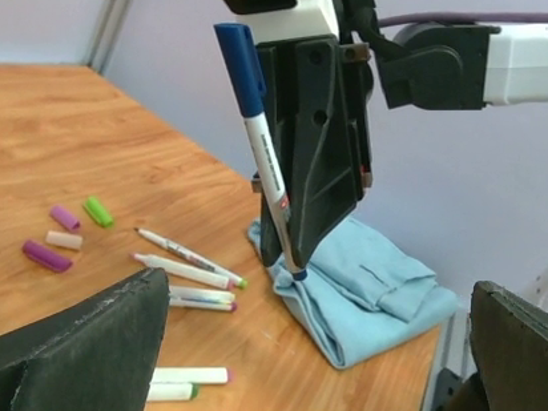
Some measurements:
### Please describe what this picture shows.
A black robotic gripper holds a white marker with a blue cap near a wooden table on which several markers, loose caps and a folded light blue cloth are lying, while two dark gripper fingers appear at the lower edges of the view.

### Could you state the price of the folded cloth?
The price of the cloth cannot be determined from the photograph.

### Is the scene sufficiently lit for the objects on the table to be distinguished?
Yes, the scene is lit well enough for the objects on the table to be clearly distinguished.

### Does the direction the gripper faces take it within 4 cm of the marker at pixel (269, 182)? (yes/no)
no

